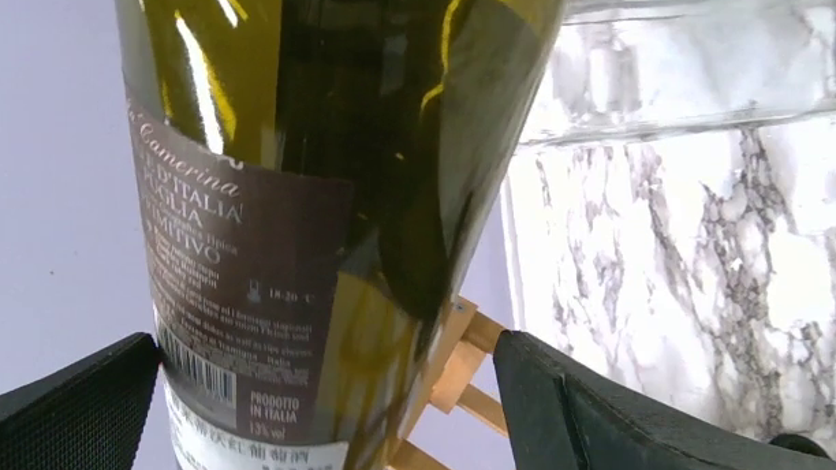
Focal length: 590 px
Say the depth of the bottle @ x=335, y=55. Report lengths in cm. Use a full sentence. Answer: The depth at the bottle @ x=335, y=55 is 7.8 cm.
Please report the left/right offset of the bottle @ x=335, y=55 from the gripper. Report lengths in cm. Use a full sentence. Answer: The left/right gap between the gripper fingers and the bottle @ x=335, y=55 measures 0.5 cm to the right.
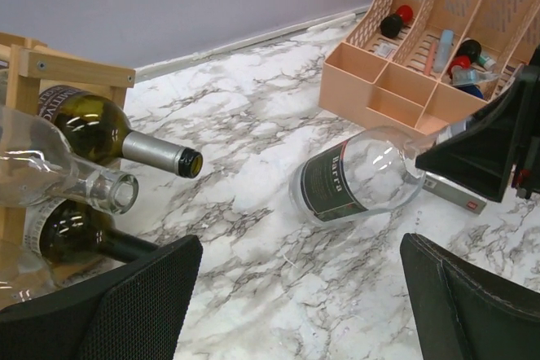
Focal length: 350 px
Say the depth of the rack @ x=41, y=67. Report lengths in cm. Use a full sentence. Answer: The depth at the rack @ x=41, y=67 is 27.9 cm.
Please report the left/right offset of the bottle @ x=25, y=168 from the gripper. Report lengths in cm. Use a full sentence. Answer: The left/right gap between the gripper fingers and the bottle @ x=25, y=168 measures 18.6 cm to the left.
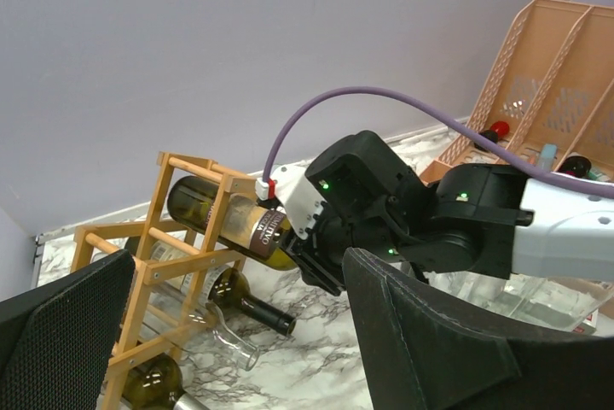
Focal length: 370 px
Say the depth of the wine bottle @ x=153, y=390. Report lengths in cm. Use a full sentence. Answer: The depth at the wine bottle @ x=153, y=390 is 43.9 cm.
Please report the left/right offset of the wine rack @ x=235, y=183 from the gripper. Report lengths in cm. Use a full sentence. Answer: The left/right gap between the gripper fingers and the wine rack @ x=235, y=183 measures 1.6 cm to the left.
